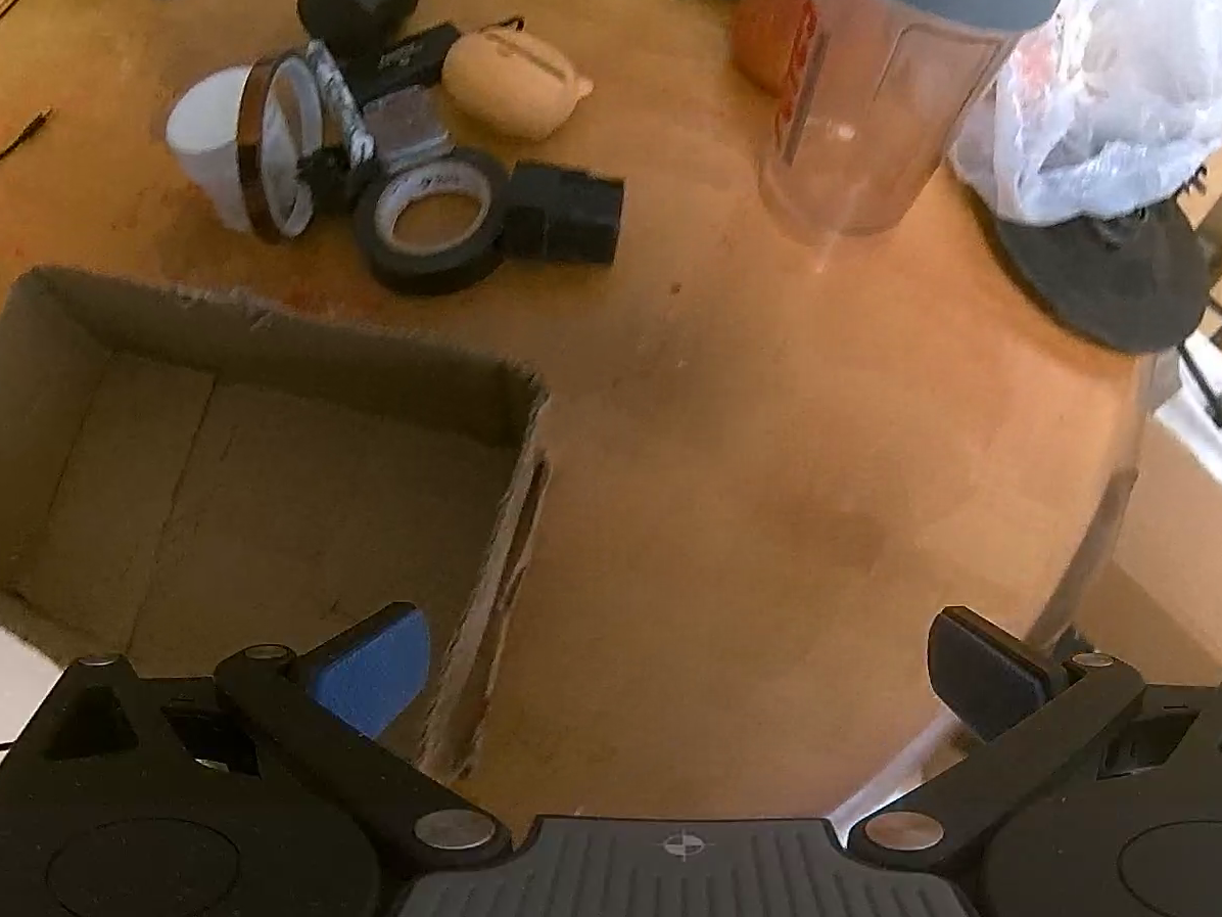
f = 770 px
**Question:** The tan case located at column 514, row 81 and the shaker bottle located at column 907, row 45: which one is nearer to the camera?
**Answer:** the shaker bottle

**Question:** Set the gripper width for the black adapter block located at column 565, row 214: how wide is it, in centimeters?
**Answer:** 4.7cm

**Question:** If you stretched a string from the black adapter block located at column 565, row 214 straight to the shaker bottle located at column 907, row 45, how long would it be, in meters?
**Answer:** 0.149m

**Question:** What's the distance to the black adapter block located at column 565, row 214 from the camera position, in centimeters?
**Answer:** 30.0cm

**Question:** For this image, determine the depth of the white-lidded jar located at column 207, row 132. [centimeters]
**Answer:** 26.8cm

